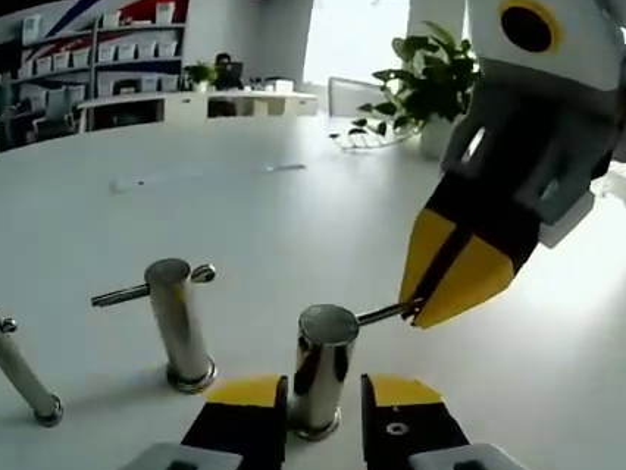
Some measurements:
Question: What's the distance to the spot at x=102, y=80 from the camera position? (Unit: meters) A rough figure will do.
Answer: About 3.5 m from the camera.

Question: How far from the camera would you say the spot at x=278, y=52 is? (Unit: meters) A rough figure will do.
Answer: 4.5 m from the camera.

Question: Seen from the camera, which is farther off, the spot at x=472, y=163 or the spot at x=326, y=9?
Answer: The spot at x=326, y=9 sits farther back.

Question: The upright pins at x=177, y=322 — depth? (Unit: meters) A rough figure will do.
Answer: The upright pins at x=177, y=322 sits about 0.1 m away.

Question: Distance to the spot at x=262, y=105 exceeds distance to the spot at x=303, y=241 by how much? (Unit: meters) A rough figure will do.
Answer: Around 3.0 m deeper.

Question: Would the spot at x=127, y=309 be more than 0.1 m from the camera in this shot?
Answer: Yep.

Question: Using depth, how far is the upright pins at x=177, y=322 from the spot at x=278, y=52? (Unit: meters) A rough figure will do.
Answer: It comes to 5.4 m.

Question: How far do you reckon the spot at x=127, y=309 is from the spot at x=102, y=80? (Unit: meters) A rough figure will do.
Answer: Roughly 5.2 m.

